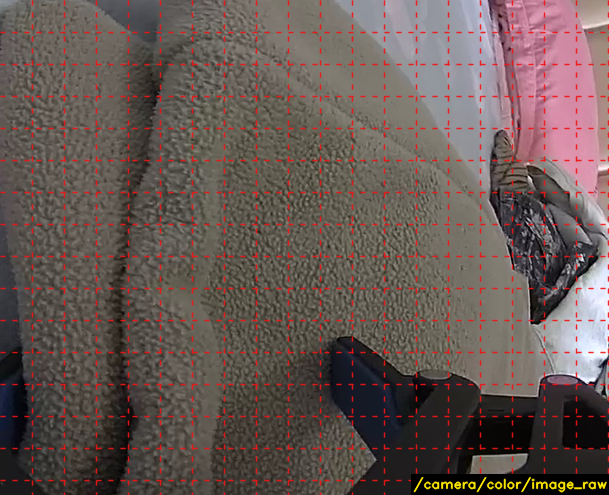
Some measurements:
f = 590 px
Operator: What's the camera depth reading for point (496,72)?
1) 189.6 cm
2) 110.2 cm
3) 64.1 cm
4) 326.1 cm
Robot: 2
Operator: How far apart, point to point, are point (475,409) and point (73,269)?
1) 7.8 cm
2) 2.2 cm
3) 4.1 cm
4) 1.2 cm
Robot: 1
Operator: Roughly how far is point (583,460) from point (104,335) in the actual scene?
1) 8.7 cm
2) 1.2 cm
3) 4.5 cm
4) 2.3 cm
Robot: 1
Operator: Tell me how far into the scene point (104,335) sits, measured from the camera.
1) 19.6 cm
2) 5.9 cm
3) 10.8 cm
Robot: 3
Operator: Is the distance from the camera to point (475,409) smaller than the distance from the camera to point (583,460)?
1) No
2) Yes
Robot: 1
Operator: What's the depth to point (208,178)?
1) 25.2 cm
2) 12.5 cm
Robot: 2
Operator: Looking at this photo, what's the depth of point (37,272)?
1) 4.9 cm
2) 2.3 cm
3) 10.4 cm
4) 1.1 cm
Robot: 3
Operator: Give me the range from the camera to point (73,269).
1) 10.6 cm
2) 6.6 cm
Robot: 1
